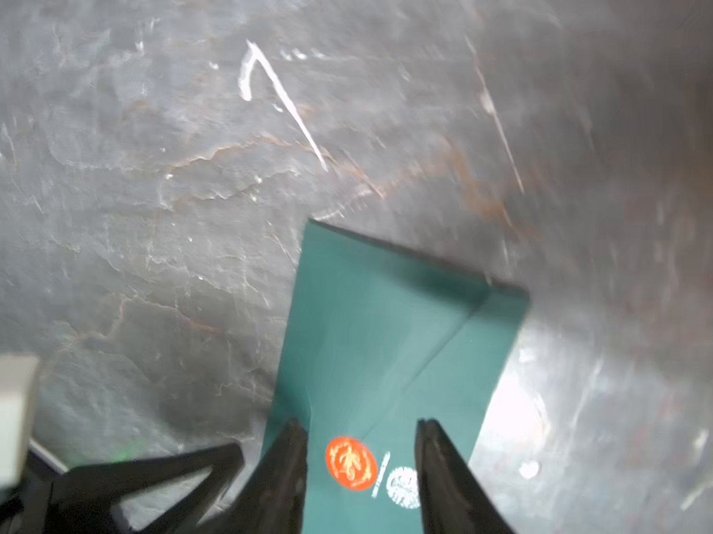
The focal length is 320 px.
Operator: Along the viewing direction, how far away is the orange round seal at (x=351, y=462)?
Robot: 17.3 centimeters
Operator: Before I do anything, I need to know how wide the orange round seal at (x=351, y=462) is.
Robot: 3.1 centimeters
